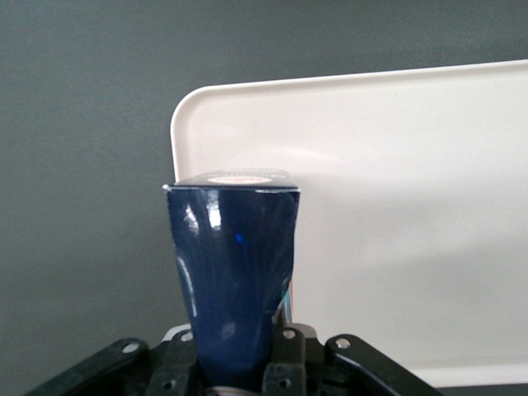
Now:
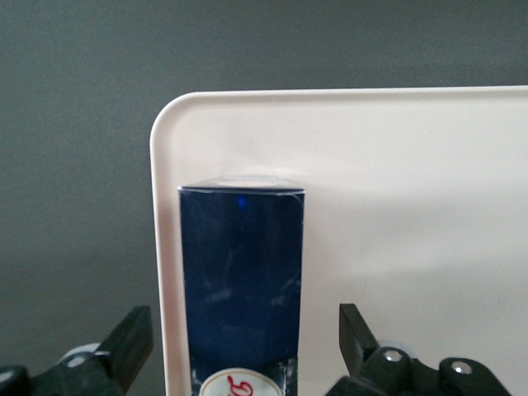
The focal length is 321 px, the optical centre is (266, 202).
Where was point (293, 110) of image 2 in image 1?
[290, 96]
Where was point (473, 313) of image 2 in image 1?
[458, 267]
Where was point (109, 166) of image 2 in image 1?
[137, 154]
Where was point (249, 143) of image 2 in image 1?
[254, 127]
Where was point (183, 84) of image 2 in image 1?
[195, 80]
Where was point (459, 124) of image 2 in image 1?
[438, 100]
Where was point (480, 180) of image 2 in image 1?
[459, 149]
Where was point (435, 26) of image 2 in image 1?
[412, 15]
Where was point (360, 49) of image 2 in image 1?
[347, 39]
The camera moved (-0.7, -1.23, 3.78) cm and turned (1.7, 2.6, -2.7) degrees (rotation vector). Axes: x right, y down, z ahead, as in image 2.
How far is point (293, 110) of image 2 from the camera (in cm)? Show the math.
Same point in image 1: (290, 96)
Lens distortion: small
With the camera's turn undone = (290, 96) rotated by (-1.7, -2.6, 2.7) degrees = (280, 108)
Shift in x = 280 - 293 = -13 px
Pixels from centre = 280 - 266 = 14 px
Depth = (focal length * move right - pixels from centre * move ahead) / shift = (321 * (-0.7) - 14 * 3.78) / (-13) = (-224.7 - 52.92) / (-13) = -277.62 / (-13) = 21.4 cm
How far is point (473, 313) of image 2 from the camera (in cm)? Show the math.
Same point in image 1: (458, 267)
Lens distortion: small
With the camera's turn undone = (458, 267) rotated by (-1.7, -2.6, 2.7) degrees = (437, 284)
Shift in x = 437 - 473 = -36 px
Pixels from centre = 437 - 266 = 171 px
Depth = (focal length * move right - pixels from centre * move ahead) / shift = (321 * (-0.7) - 171 * 3.78) / (-36) = (-224.7 - 646.38) / (-36) = -871.08 / (-36) = 24.2 cm
